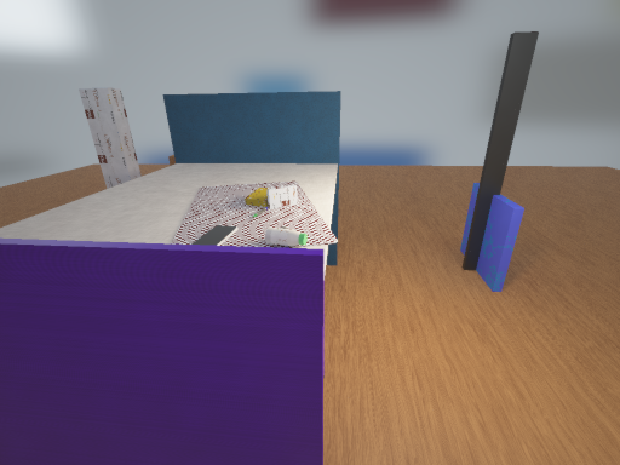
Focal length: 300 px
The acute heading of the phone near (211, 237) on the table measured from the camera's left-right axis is 78°.
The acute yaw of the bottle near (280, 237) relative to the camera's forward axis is 73°.
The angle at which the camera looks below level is 23°.
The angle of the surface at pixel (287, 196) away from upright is 0°.
